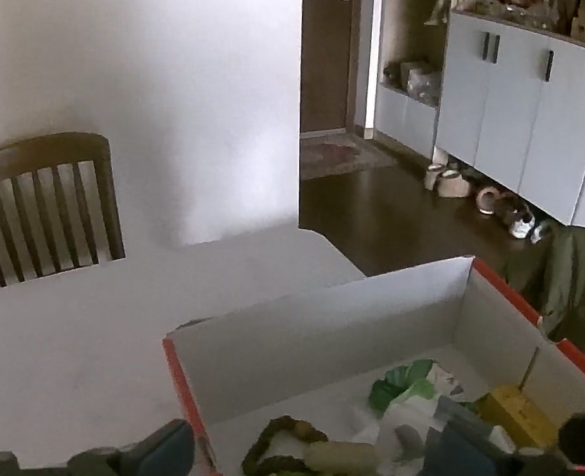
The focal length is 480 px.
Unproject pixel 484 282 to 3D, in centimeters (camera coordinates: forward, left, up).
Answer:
(39.9, -16.5, -3.5)

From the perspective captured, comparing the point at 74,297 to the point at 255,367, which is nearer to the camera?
the point at 255,367

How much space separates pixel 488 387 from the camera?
1.300ft

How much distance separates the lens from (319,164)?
2.502 metres

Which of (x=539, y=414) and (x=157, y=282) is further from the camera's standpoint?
(x=157, y=282)

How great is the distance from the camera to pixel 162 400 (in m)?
0.393

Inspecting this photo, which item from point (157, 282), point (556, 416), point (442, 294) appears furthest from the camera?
point (157, 282)

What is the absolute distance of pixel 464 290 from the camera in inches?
16.65

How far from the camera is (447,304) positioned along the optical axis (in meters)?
0.424

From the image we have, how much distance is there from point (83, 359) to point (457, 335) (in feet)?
1.179

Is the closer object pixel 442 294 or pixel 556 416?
pixel 556 416

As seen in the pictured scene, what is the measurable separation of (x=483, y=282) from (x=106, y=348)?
0.357 metres

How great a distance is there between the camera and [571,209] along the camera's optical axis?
1554 mm

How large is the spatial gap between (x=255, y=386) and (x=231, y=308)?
0.125 metres

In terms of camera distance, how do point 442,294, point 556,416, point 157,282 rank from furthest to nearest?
1. point 157,282
2. point 442,294
3. point 556,416

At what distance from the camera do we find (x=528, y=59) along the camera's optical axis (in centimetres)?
157.9

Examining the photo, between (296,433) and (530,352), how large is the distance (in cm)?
19.5

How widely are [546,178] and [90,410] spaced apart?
1.701 m

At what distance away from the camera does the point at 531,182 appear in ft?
5.522

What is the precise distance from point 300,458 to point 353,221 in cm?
177.7

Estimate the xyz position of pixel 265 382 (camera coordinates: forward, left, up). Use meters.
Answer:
(0.393, 0.023, -0.119)

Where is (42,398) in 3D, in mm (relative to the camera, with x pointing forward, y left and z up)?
(389, 231, -137)

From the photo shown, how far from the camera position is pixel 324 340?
0.405 m
